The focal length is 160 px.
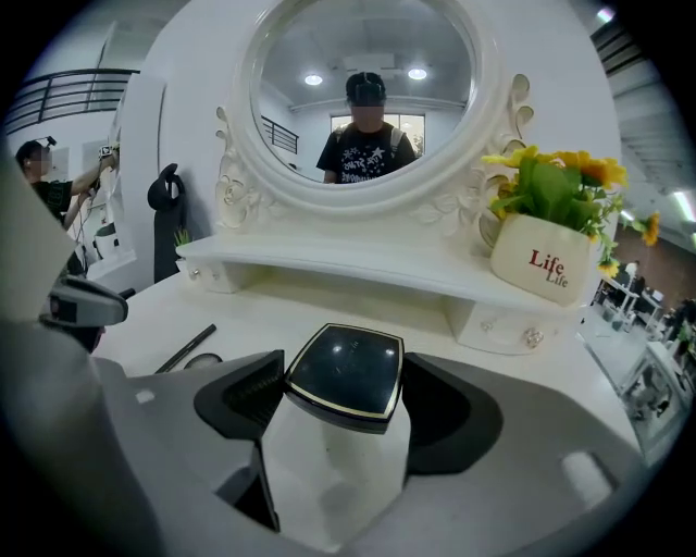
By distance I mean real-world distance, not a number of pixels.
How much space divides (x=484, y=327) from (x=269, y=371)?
22.1 centimetres

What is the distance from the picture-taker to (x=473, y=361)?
0.507 ft

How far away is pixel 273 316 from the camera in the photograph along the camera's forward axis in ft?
0.766

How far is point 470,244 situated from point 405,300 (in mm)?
142

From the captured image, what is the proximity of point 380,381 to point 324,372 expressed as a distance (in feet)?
0.118

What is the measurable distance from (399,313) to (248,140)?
0.424 meters

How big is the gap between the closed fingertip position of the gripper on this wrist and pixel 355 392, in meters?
0.030

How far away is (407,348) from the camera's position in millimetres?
183

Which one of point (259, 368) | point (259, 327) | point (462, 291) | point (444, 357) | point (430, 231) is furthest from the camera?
point (430, 231)

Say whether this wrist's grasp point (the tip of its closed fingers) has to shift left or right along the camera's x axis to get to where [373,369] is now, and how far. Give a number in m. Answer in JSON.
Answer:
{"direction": "right", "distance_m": 0.024}

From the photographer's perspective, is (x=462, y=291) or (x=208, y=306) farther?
(x=208, y=306)

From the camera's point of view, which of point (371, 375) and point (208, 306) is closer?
point (371, 375)

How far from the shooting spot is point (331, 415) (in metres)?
0.078

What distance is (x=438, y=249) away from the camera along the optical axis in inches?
9.55

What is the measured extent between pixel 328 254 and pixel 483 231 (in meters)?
0.235

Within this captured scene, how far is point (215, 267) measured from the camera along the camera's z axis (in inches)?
10.01

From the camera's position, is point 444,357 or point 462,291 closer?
point 462,291

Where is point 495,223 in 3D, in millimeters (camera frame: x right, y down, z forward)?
(211, -71, 181)

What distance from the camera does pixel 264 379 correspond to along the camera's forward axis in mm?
79

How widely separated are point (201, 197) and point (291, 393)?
0.734 m

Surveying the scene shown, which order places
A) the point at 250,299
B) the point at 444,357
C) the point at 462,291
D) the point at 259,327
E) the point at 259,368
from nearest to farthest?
1. the point at 259,368
2. the point at 462,291
3. the point at 444,357
4. the point at 259,327
5. the point at 250,299

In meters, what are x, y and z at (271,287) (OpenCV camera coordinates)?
(-0.149, 0.029, 0.305)

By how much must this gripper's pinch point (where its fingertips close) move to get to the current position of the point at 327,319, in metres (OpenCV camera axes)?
(-0.021, 0.014, 0.126)

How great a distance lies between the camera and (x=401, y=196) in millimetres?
219

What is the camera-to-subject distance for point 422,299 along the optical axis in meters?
0.274

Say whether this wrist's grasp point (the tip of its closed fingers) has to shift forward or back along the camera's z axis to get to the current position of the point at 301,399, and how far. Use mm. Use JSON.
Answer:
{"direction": "back", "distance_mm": 21}

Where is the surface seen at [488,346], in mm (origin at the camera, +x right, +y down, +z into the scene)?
(179, 92, 158)
